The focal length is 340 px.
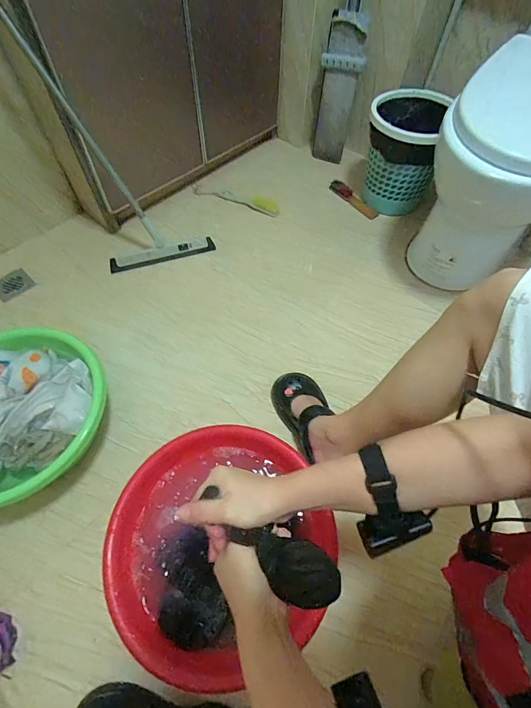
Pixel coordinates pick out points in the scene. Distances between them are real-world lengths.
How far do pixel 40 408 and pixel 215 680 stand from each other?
1.794ft

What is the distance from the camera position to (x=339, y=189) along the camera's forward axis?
3.808 feet

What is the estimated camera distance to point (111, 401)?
31.58 inches

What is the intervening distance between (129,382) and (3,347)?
26.5cm

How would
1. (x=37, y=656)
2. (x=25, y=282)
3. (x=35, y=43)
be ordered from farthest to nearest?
(x=25, y=282), (x=35, y=43), (x=37, y=656)

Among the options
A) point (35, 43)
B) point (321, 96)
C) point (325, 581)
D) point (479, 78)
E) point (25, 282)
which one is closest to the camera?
point (325, 581)

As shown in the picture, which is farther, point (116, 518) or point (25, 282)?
point (25, 282)

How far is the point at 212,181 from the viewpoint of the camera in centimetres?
117.5

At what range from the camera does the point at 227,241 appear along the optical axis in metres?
1.058

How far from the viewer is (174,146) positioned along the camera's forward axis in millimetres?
1114

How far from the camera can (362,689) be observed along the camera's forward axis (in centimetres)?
29.4

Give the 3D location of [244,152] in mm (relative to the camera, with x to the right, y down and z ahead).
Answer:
(-76, -711, 1210)

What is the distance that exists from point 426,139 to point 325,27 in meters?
0.435

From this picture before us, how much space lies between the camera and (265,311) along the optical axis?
36.58 inches

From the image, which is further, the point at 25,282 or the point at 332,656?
the point at 25,282

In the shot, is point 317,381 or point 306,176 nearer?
point 317,381

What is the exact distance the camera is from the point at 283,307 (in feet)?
3.081

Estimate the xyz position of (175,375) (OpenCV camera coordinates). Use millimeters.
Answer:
(-217, 52, 833)

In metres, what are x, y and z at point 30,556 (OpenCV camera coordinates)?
(-0.432, 0.372, 0.636)

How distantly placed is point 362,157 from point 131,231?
3.050 feet

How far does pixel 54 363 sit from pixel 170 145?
0.801 m

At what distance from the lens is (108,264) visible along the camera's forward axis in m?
1.003

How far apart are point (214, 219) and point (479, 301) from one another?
86.8 cm
